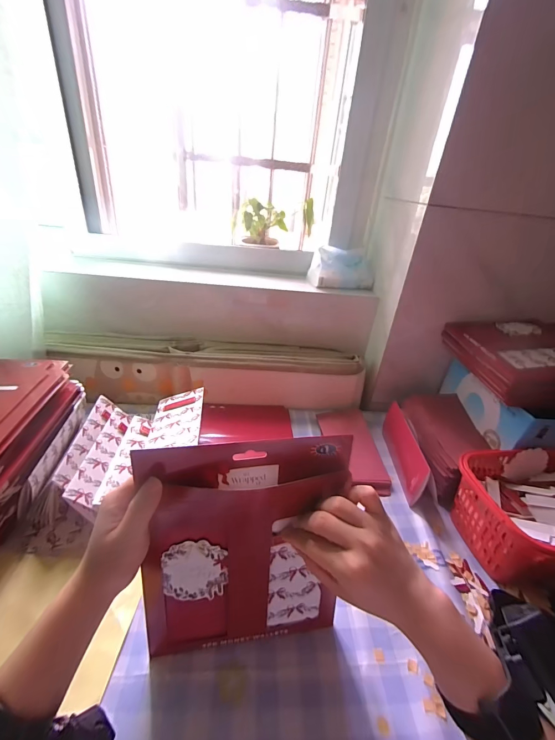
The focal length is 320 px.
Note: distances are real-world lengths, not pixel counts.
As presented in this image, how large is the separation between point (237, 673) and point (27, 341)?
0.61 metres

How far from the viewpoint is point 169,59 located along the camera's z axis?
80.2cm

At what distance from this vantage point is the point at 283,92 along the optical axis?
2.837 ft

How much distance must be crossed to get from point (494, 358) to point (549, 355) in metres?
0.08

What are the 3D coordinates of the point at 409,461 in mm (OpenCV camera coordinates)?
(219, 151, 537)

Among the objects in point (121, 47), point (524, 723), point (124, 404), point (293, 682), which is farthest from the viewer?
point (121, 47)

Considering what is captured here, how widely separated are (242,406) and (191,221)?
0.61m

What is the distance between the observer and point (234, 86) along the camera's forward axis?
854 mm

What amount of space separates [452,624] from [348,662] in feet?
0.48

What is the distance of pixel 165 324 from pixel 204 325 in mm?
107

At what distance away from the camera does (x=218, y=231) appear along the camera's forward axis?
3.166 ft

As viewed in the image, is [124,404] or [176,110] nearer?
[124,404]

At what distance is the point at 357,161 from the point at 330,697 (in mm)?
844

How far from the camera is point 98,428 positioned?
0.49 meters

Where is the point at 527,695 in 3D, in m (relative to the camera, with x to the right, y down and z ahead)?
(0.186, 0.243, 0.241)

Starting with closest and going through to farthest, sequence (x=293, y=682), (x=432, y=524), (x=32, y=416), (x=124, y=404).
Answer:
(x=293, y=682) → (x=32, y=416) → (x=432, y=524) → (x=124, y=404)

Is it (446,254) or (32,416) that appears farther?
(446,254)

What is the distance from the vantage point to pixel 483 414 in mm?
568

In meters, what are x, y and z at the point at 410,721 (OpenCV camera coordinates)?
(0.125, 0.332, 0.305)

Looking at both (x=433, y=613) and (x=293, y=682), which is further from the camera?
(x=293, y=682)

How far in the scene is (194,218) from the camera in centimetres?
95.6

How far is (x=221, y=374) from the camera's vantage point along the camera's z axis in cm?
66.0

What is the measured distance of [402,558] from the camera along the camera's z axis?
27.3 cm
